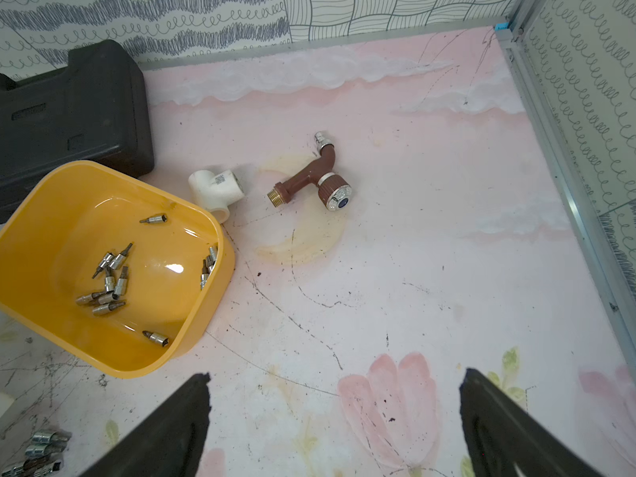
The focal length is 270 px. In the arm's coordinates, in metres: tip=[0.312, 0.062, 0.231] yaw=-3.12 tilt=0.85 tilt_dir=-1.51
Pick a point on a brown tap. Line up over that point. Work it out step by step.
Brown tap: at (318, 174)
Going straight down, the gripper lands at: (340, 360)
Error right in the image ≈ -0.029 m
Error up in the image ≈ 0.202 m
Image right, in the arm's axes = (cos(yaw), sin(yaw)) = (cos(-3.12), sin(-3.12)) = (-1.000, -0.022)
Image up, in the arm's axes = (-sin(yaw), cos(yaw)) = (0.022, -1.000)
Move = error right · image right + error up · image up = -0.029 · (-1.000, -0.022) + 0.202 · (0.022, -1.000) = (0.033, -0.201) m
New position = tip + move = (0.312, 0.062) + (0.033, -0.201) = (0.345, -0.139) m
Length of the move = √(0.033² + (-0.201)²) = 0.204 m
Lined up already (within 0.02 m)? 0.204 ≥ 0.02, so no
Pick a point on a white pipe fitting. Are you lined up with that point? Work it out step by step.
White pipe fitting: at (217, 191)
Going straight down, the gripper lands at: (340, 360)
Error right in the image ≈ -0.150 m
Error up in the image ≈ 0.175 m
Image right, in the arm's axes = (cos(yaw), sin(yaw)) = (cos(-3.12), sin(-3.12)) = (-1.000, -0.022)
Image up, in the arm's axes = (-sin(yaw), cos(yaw)) = (0.022, -1.000)
Move = error right · image right + error up · image up = -0.150 · (-1.000, -0.022) + 0.175 · (0.022, -1.000) = (0.154, -0.172) m
New position = tip + move = (0.312, 0.062) + (0.154, -0.172) = (0.466, -0.110) m
Length of the move = √(0.154² + (-0.172)²) = 0.231 m
Lined up (within 0.02 m)? 0.231 ≥ 0.02, so no
